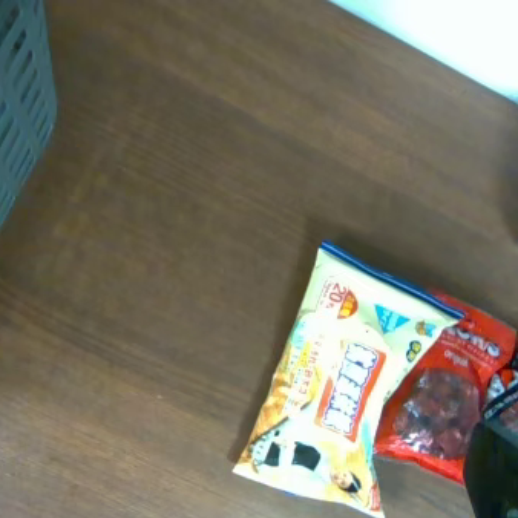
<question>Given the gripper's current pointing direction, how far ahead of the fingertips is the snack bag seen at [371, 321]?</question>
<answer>302 mm</answer>
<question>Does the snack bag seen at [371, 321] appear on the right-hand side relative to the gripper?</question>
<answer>Yes</answer>
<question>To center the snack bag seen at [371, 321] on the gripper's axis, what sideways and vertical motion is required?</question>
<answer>Right by 127 mm, down by 153 mm</answer>
